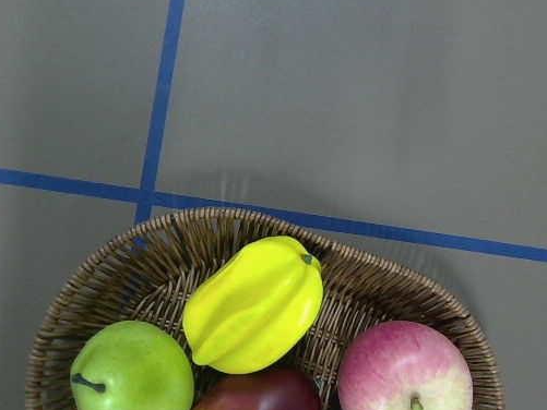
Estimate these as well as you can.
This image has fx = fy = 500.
From the camera's view, the pink apple is on which side of the yellow star fruit at pixel 252,302: left or right?
right
If this picture were projected onto a translucent screen, which side would the pink apple be on for someone watching from behind it: right or left?
left
If the hand sits mid-frame, which side of it, right or left, has more room to spare because of the green fruit at pixel 132,382?
right
